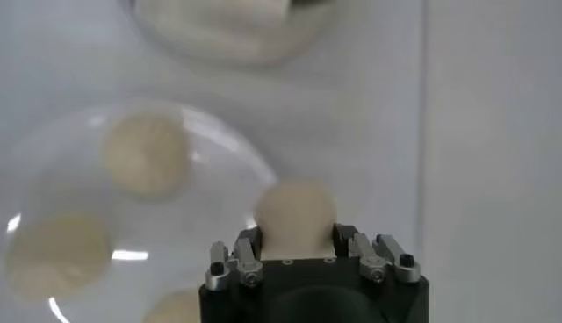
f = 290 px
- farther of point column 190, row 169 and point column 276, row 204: point column 190, row 169
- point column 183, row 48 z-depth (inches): 13.4
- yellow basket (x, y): Not found.
